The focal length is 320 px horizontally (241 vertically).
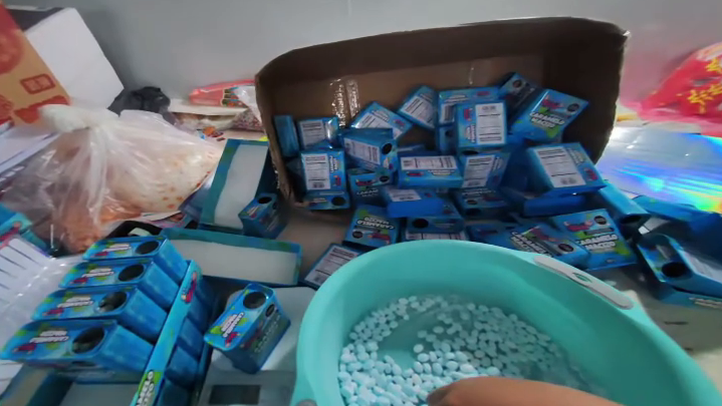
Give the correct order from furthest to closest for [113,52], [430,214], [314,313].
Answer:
1. [113,52]
2. [430,214]
3. [314,313]

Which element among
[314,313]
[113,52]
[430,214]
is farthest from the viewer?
[113,52]

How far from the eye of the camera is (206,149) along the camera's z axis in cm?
68.2

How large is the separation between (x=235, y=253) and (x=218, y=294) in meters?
0.092

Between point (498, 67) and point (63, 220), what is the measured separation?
87.5 cm

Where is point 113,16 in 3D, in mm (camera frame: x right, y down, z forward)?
(-790, -797, 856)

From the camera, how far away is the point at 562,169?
521mm

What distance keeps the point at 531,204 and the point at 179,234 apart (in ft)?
1.799

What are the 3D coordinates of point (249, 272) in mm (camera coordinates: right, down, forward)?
(-180, 149, 493)

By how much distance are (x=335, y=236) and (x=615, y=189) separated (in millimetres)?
443

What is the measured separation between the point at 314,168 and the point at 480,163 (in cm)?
27.7

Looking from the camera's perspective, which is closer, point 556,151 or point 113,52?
point 556,151

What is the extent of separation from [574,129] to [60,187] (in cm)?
88.5

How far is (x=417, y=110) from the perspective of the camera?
1.999 feet

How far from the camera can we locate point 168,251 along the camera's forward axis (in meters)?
0.310

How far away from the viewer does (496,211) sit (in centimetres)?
59.4

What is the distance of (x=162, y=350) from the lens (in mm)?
280

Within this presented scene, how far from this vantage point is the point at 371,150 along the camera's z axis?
1.688 feet

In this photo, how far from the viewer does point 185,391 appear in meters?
0.313

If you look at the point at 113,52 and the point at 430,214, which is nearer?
the point at 430,214

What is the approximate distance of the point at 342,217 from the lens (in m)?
0.569

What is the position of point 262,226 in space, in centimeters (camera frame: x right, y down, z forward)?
(-16.3, 5.1, 50.4)
